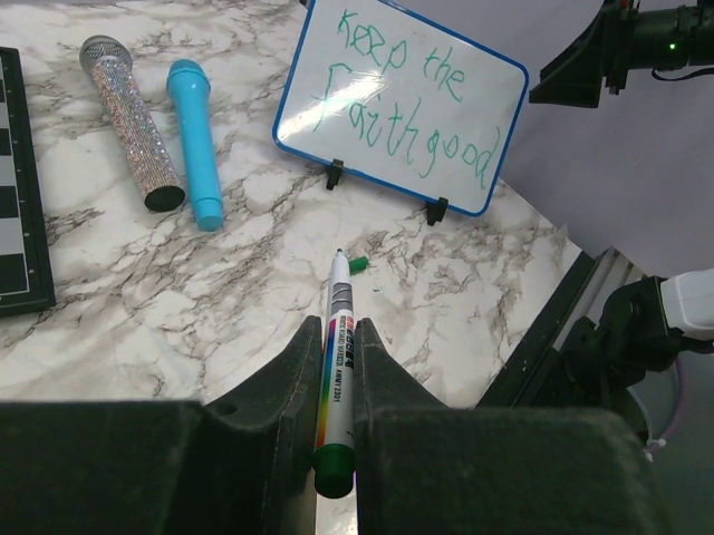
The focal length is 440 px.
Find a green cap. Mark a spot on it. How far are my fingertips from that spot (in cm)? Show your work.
Where the fingertips would meet: pixel (341, 328), depth: about 14.9 cm
Green cap: pixel (333, 461), depth: about 9.2 cm
Forward = object depth - fingertip depth = 9.2 - 14.9 = -5.7 cm
Right of the fingertips: about 0.1 cm
Down from the fingertips: about 2.1 cm
Total distance = sqrt(forward^2 + right^2 + down^2) = sqrt((-5.7)^2 + 0.1^2 + 2.1^2) = 6.1 cm
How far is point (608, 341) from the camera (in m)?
0.452
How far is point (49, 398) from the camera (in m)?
0.304
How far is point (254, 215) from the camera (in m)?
0.475
